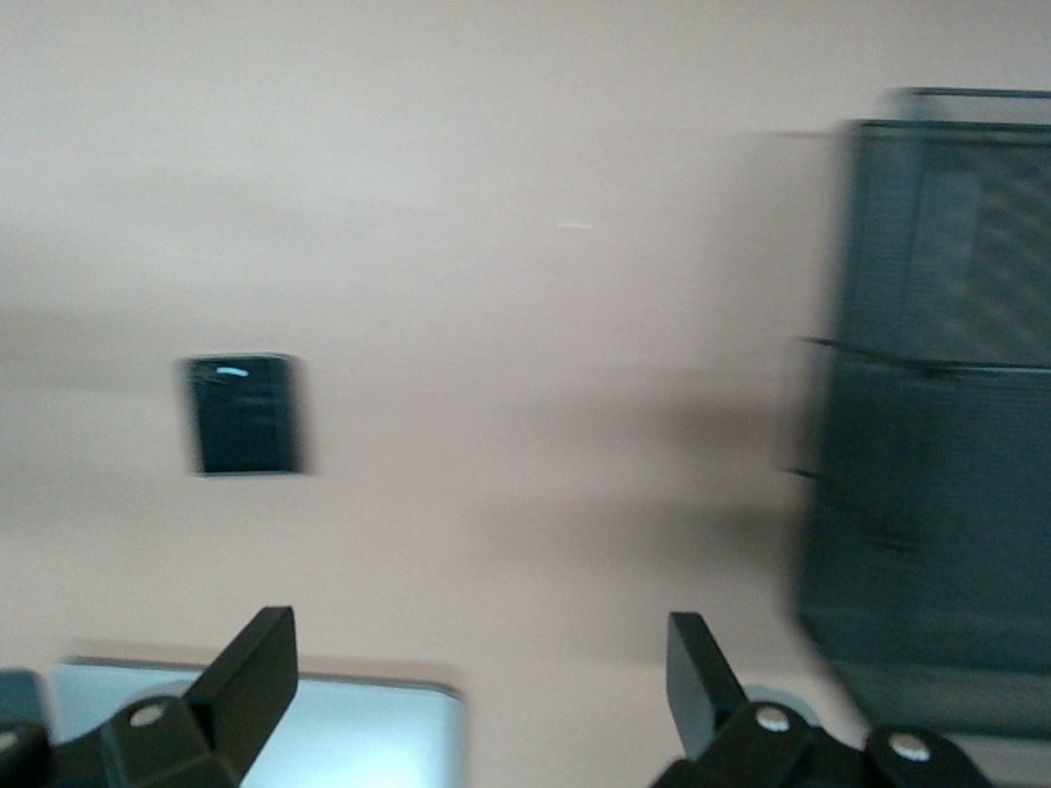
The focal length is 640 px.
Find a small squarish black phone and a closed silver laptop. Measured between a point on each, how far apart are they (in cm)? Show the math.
Small squarish black phone: pixel (242, 414), depth: about 44.3 cm
Closed silver laptop: pixel (365, 733), depth: about 47.6 cm
Gap in the image plane: about 25.4 cm
Depth gap = 47.6 - 44.3 = 3.3 cm
Total distance = sqrt(gap in the image plane^2 + depth gap^2) = sqrt(25.4^2 + 3.3^2) = 25.6 cm
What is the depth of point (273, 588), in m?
0.463
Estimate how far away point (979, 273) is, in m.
0.397
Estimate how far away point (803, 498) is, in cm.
43.1
